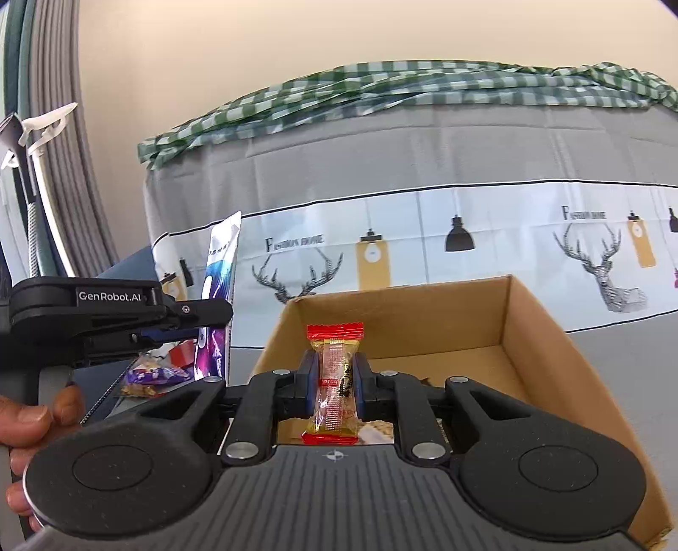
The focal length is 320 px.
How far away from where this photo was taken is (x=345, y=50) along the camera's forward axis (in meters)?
0.641

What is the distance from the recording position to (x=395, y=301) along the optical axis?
14.61 inches

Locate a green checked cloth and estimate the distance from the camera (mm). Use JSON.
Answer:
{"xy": [382, 89], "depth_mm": 538}

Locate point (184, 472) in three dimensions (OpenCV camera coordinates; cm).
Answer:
(-2.8, 3.5, 4.6)

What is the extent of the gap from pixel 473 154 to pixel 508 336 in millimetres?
370

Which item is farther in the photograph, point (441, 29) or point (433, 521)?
point (441, 29)

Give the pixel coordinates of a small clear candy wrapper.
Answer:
(334, 373)

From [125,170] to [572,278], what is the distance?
1.240 meters

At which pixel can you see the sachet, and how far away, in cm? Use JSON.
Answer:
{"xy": [218, 271], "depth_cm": 22.7}

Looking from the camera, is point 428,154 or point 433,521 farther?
point 428,154

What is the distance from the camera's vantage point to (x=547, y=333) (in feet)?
0.847

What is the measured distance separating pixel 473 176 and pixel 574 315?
321 mm

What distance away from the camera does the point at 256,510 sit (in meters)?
0.040

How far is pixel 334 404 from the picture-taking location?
0.117 m

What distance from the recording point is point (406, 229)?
58.1cm

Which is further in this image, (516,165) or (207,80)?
(207,80)

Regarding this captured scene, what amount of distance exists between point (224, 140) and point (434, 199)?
0.445 metres

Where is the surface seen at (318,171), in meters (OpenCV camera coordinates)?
(-0.035, -0.224, 0.597)

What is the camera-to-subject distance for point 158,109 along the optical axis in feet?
2.411

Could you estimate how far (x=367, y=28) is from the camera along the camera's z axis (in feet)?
1.998
